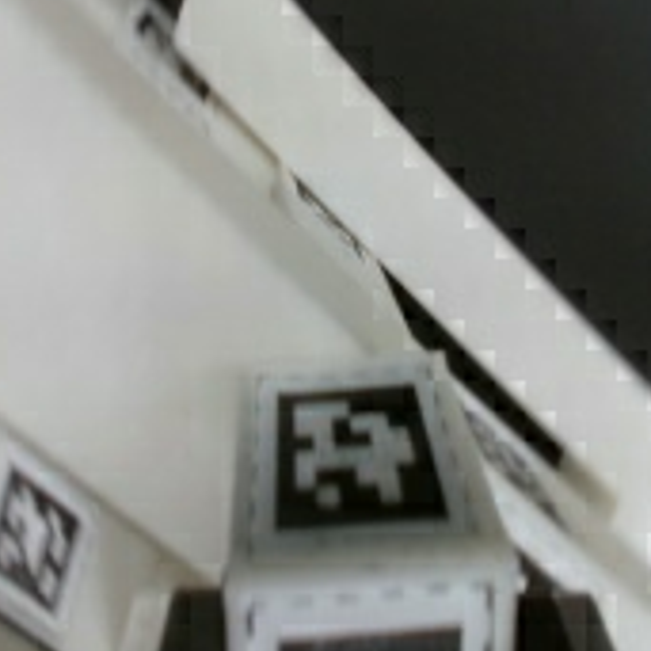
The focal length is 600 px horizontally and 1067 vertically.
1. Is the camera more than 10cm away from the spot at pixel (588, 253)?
Yes.
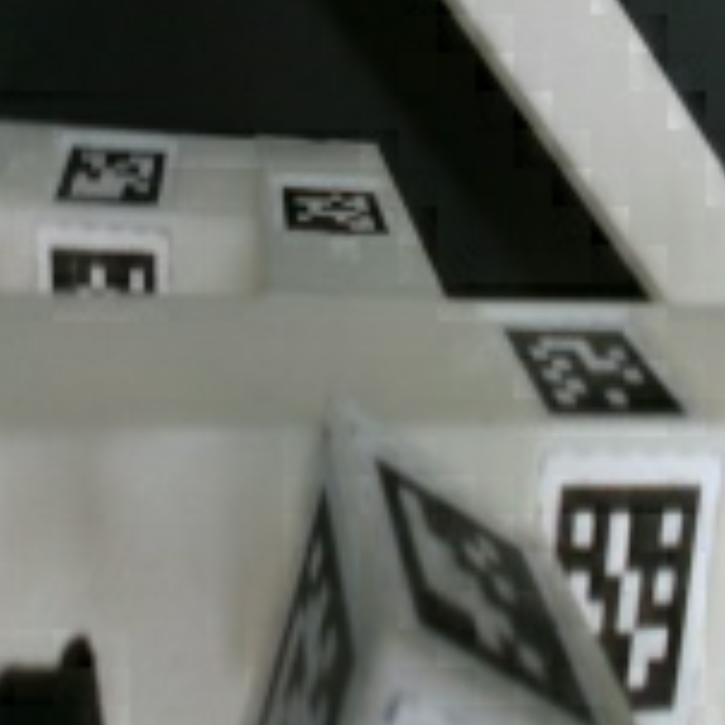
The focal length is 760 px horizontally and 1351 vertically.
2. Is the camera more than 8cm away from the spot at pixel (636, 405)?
Yes.
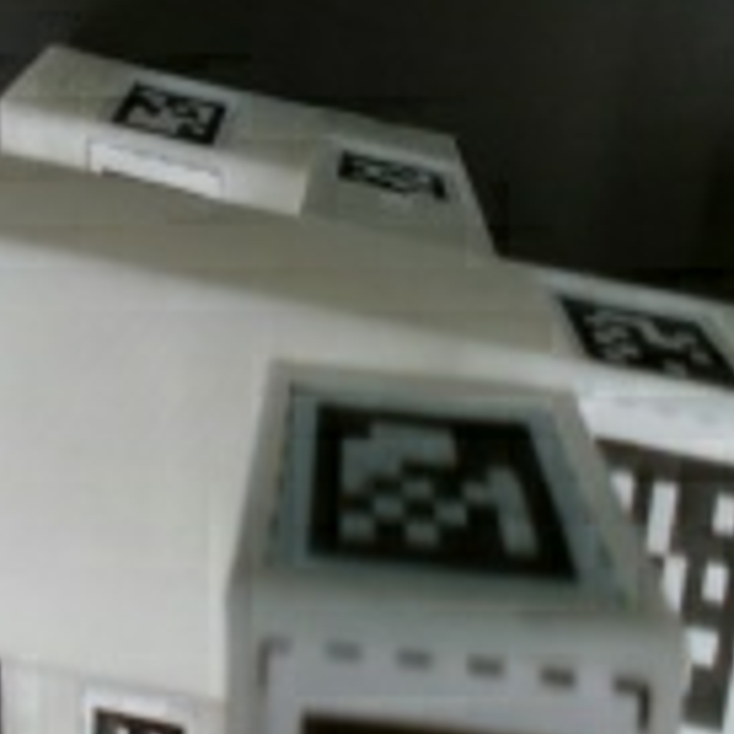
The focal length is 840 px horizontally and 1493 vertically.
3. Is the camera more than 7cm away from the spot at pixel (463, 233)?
Yes.
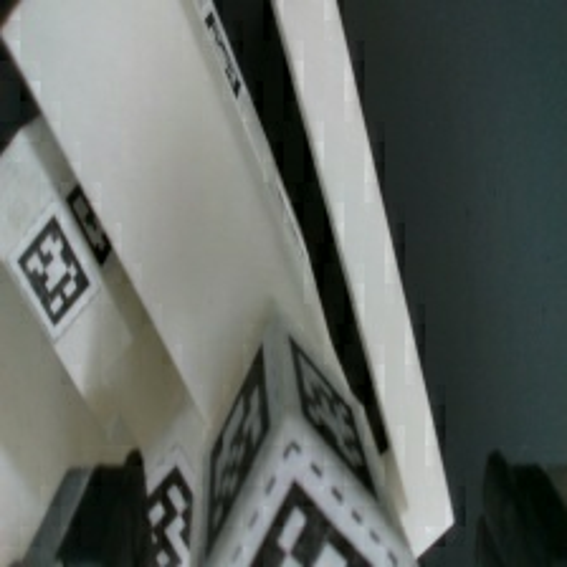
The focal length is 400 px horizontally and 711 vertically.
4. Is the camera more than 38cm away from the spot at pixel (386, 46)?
No.
